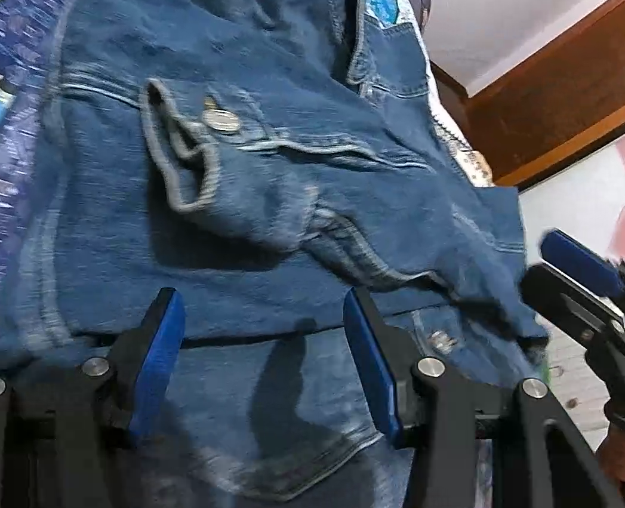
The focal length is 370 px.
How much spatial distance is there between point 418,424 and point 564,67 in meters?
2.27

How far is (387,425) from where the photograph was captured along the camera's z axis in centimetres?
7.5

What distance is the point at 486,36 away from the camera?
166.2cm

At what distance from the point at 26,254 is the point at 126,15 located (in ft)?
0.40

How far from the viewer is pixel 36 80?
5.92 inches

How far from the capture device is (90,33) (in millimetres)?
124

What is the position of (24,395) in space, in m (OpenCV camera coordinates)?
(-0.063, 0.036, 0.060)

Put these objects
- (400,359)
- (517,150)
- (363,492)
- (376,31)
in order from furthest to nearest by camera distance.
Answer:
(517,150) → (376,31) → (363,492) → (400,359)

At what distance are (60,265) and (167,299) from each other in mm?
52

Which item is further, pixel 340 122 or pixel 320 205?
pixel 340 122

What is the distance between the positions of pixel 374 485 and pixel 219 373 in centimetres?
7.3

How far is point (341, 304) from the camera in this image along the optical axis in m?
0.17

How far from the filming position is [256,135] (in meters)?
0.15

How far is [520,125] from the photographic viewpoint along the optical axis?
1745mm

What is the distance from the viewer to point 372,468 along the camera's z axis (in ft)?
0.40

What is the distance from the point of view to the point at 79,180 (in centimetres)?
12.2

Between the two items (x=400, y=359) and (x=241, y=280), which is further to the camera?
(x=241, y=280)

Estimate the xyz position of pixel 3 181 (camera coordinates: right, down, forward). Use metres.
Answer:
(-0.159, -0.032, 0.138)

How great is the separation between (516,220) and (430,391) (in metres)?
0.39

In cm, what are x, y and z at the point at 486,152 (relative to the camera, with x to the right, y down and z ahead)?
(102.9, -54.9, 190.6)

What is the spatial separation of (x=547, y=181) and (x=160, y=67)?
1.36m

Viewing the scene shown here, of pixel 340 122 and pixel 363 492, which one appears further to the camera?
pixel 340 122

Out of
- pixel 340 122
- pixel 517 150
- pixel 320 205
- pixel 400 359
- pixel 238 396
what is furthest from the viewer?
pixel 517 150
